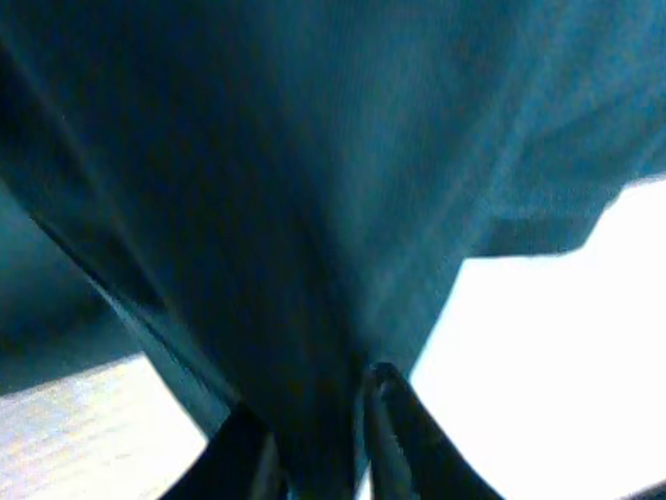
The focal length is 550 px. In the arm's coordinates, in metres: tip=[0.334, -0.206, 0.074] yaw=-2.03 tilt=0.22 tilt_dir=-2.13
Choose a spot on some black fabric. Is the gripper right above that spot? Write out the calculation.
Black fabric: pixel (305, 94)
Spot straight below the gripper: (270, 193)
Offset right in the picture ≈ 0.012 m
Offset up in the picture ≈ 0.028 m
Picture right, in the arm's axes = (cos(yaw), sin(yaw)) = (cos(-2.03), sin(-2.03)) = (-0.443, -0.896)
Picture up, in the arm's axes = (-sin(yaw), cos(yaw)) = (0.896, -0.443)
Move = offset right * picture right + offset up * picture up = 0.012 * (-0.443, -0.896) + 0.028 * (0.896, -0.443) = (0.020, -0.023) m
New position = tip + move = (0.334, -0.206) + (0.020, -0.023) = (0.354, -0.229) m
Distance to move = sqrt(0.020^2 + (-0.023)^2) = 0.030 m
Lined up (within 0.02 m)? 0.030 >= 0.02, so no
